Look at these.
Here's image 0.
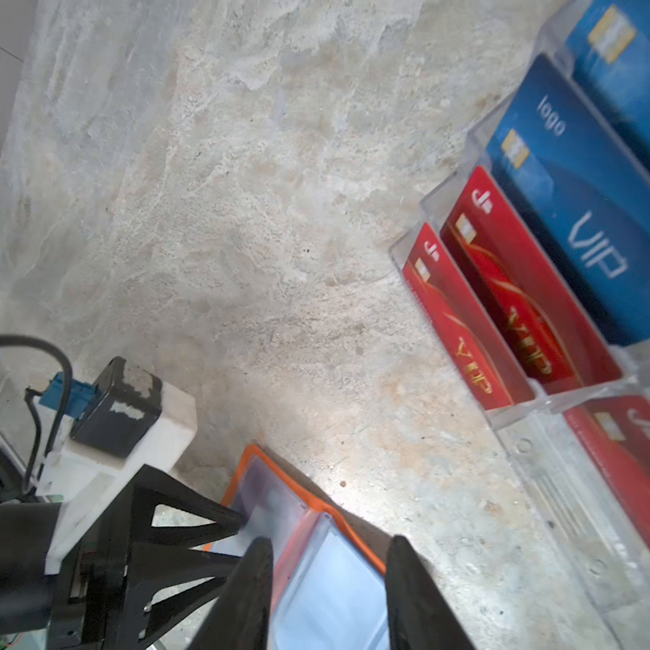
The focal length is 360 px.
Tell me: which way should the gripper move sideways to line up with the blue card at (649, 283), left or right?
right
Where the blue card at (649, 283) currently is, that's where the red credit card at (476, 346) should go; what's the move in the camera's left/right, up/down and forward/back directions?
0.025 m to the right; 0.017 m up; 0.063 m back
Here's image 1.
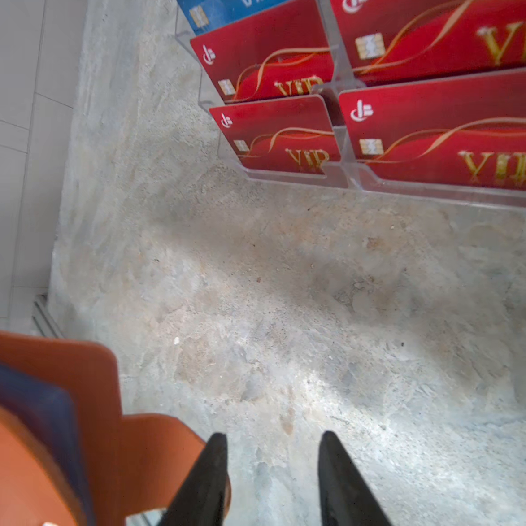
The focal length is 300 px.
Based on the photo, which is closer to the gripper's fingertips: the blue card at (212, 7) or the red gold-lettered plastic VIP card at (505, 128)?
the red gold-lettered plastic VIP card
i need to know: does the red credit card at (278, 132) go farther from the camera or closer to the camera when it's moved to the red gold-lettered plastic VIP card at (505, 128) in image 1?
closer
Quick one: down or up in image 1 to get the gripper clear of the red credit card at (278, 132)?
down
